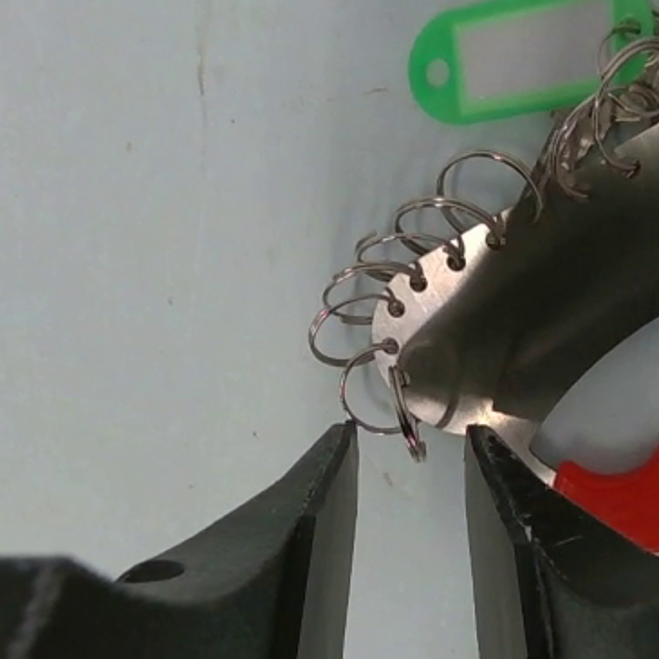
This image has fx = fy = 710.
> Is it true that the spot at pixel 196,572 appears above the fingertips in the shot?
No.
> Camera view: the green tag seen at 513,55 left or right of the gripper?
Right, I think.
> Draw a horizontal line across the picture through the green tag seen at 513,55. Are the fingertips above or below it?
The fingertips appear below the green tag seen at 513,55 in the picture.
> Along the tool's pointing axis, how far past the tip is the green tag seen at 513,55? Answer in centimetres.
5.6cm or so.
